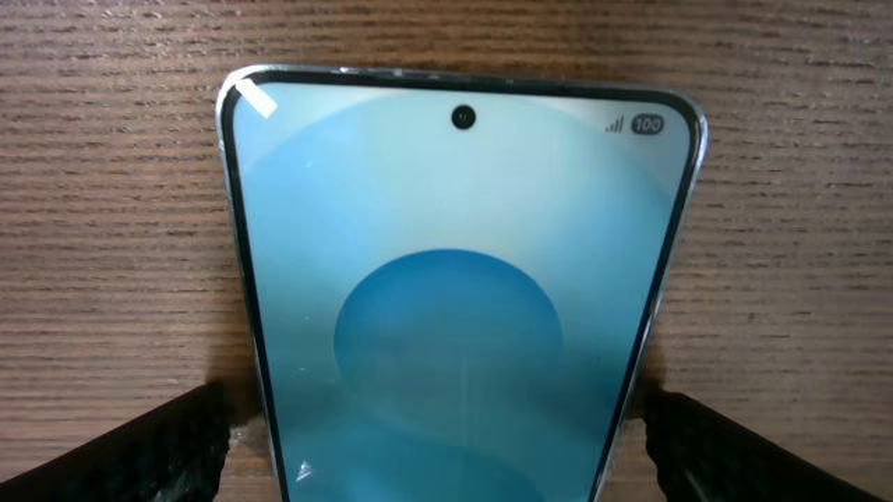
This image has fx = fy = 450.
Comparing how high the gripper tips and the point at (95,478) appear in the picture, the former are higher.
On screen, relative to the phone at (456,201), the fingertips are lower.
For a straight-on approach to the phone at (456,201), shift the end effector 0.2 cm to the right and 4.8 cm up.
